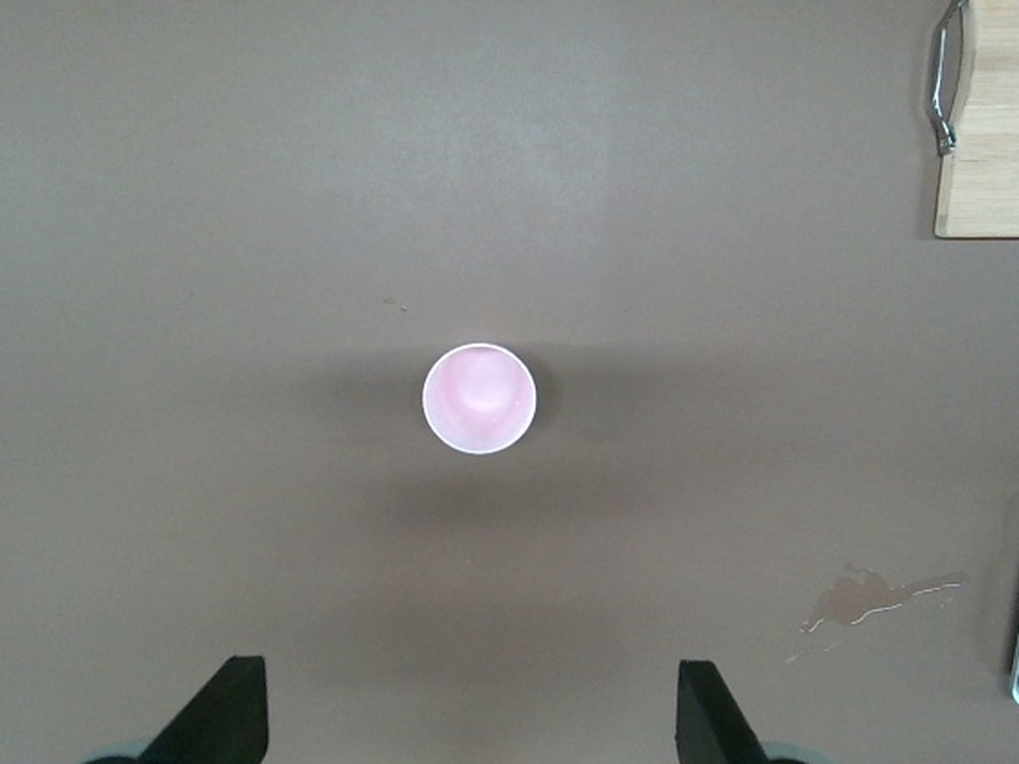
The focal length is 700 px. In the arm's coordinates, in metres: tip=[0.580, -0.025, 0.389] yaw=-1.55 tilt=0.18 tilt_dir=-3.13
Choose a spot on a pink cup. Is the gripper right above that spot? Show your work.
Pink cup: pixel (480, 396)
Going straight down, the gripper lands at: (505, 362)
Offset right in the picture ≈ -0.021 m
Offset up in the picture ≈ -0.027 m
Picture right, in the arm's axes = (cos(yaw), sin(yaw)) = (cos(-1.55), sin(-1.55)) = (0.021, -1.000)
Picture up, in the arm's axes = (-sin(yaw), cos(yaw)) = (1.000, 0.021)
Move = offset right × picture right + offset up × picture up = -0.021 × (0.021, -1.000) + (-0.027) × (1.000, 0.021) = (-0.027, 0.020) m
Target = tip + move = (0.580, -0.025) + (-0.027, 0.020) = (0.553, -0.005) m
Distance to move = √((-0.027)² + 0.020²) = 0.034 m
Lined up (within 0.02 m)? 0.034 ≥ 0.02, so no
